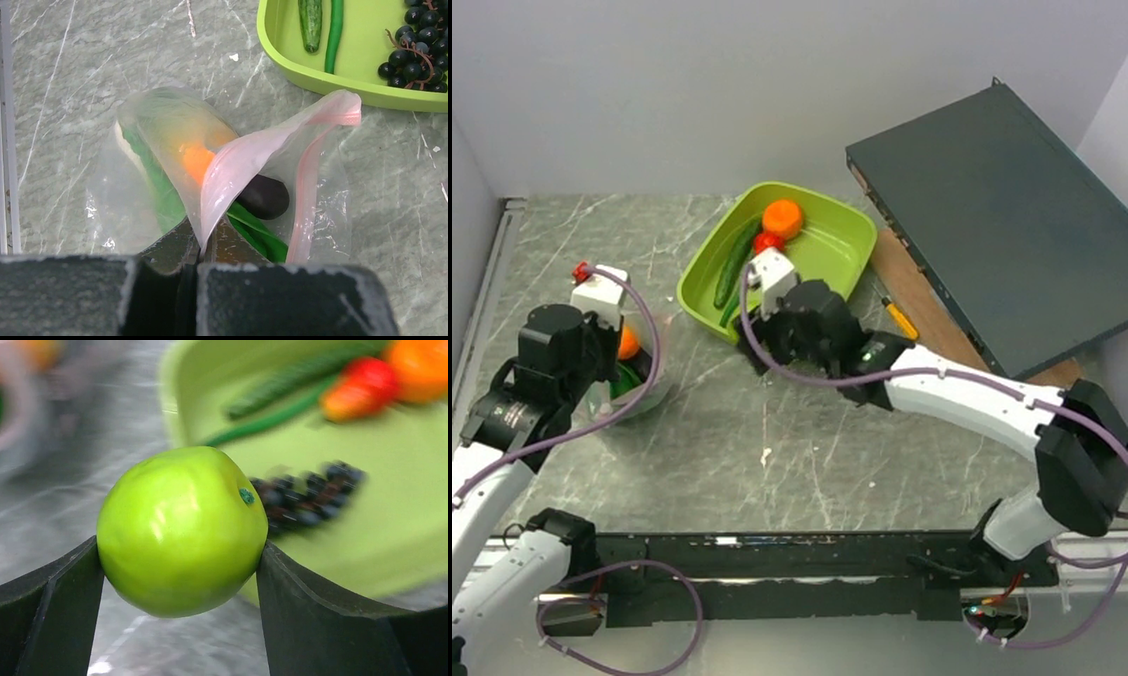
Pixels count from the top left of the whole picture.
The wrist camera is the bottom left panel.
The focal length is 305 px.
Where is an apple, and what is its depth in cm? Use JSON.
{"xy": [182, 529], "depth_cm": 11.1}
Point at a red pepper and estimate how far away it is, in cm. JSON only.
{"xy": [361, 389], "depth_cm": 31.8}
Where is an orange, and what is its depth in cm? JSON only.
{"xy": [430, 361], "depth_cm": 31.4}
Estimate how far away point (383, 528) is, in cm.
32.4
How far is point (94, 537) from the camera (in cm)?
14.0
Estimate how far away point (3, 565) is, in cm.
30.8
